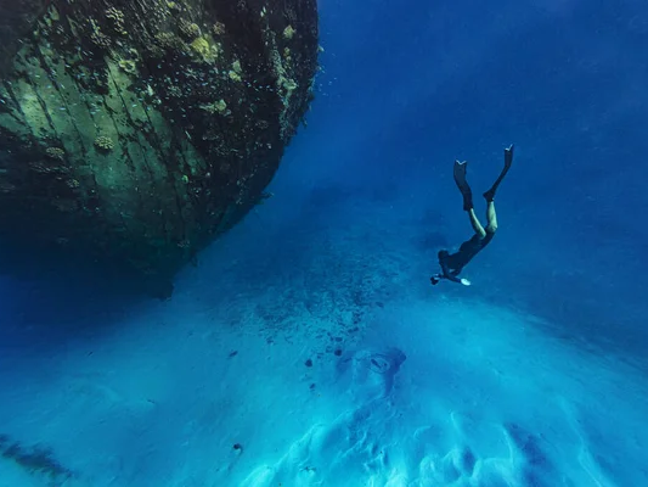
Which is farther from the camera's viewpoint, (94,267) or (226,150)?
(94,267)

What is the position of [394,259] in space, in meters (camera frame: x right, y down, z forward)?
(3.62, 0.84, 17.48)

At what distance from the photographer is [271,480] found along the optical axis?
6.85 metres

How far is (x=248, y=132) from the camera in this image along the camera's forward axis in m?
7.21

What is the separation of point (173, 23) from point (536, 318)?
15832 millimetres

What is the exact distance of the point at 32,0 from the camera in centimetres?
419

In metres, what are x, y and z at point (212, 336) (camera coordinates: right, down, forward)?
(-3.49, 2.91, 10.82)

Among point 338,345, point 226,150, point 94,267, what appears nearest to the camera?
point 226,150

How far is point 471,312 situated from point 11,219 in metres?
14.7

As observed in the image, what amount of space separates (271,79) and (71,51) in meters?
3.10

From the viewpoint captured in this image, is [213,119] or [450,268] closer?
[213,119]

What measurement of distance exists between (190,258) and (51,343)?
5182mm

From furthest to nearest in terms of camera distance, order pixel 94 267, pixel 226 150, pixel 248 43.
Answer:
pixel 94 267 → pixel 226 150 → pixel 248 43

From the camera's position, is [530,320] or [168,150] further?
[530,320]

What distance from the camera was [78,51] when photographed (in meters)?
4.76

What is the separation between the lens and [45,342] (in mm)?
10840

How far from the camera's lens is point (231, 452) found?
24.6ft

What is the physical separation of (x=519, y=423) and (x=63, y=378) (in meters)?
12.4

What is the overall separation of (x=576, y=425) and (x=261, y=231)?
14.9m

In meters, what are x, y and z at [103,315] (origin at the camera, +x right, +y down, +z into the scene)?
(-7.02, 2.31, 11.13)

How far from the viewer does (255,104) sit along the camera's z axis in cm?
683

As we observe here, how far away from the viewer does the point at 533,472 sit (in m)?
7.43

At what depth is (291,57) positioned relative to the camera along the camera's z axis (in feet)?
22.8
